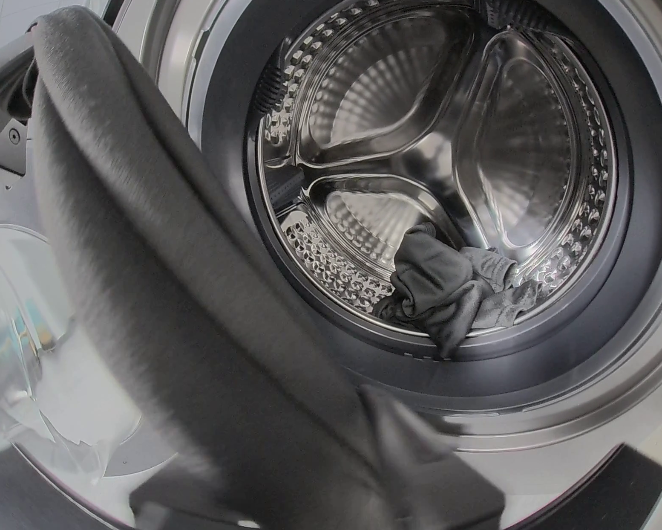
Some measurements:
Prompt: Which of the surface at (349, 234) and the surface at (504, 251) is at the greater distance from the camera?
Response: The surface at (349, 234).

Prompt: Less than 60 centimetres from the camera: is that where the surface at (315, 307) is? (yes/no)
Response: Yes.

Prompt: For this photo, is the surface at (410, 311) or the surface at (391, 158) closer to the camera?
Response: The surface at (410, 311).

